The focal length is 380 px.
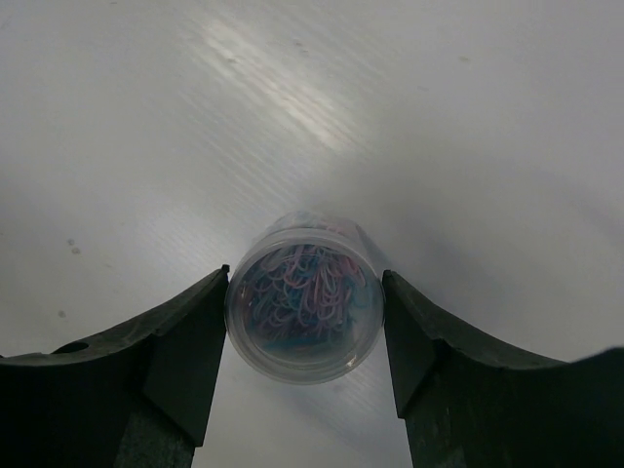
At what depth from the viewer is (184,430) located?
10.0cm

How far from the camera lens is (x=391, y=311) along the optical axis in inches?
5.09

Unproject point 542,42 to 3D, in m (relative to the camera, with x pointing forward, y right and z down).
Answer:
(0.178, 0.104, -0.089)

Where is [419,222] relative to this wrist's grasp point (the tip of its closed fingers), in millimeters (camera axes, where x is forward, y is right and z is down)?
(46, 56, -23)

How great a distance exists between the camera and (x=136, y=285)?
0.688ft

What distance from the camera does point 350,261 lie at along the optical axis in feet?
0.468

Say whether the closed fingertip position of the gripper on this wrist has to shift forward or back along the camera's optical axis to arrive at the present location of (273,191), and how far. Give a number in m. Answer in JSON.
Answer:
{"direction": "forward", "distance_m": 0.048}

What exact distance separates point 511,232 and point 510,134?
0.049m

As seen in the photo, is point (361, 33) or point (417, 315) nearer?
point (417, 315)

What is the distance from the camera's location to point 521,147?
0.610 ft

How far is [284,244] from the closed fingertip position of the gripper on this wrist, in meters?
0.019

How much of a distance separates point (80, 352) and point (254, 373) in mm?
152

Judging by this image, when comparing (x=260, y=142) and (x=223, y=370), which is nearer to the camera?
(x=260, y=142)

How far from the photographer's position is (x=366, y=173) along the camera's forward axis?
7.59 inches

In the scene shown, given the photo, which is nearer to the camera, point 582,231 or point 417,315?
point 417,315

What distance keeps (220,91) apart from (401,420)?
0.201m

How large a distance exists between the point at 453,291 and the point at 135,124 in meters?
0.186

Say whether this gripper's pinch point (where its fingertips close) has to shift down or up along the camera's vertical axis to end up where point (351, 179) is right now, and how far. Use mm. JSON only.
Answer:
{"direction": "up", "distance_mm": 45}

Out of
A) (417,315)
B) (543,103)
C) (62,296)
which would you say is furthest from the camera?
(62,296)

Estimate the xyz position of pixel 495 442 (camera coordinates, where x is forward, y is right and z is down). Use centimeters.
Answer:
(5.9, 2.7, 3.3)

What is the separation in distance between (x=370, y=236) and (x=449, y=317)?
102mm

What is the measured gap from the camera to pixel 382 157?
0.191 meters

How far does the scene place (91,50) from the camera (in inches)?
7.53

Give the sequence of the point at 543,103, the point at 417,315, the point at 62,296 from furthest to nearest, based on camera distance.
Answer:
the point at 62,296, the point at 543,103, the point at 417,315

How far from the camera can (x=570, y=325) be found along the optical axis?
19.8 centimetres

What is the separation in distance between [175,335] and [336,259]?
0.219ft

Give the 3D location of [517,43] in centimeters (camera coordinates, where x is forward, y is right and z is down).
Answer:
(17.9, 9.3, -8.9)
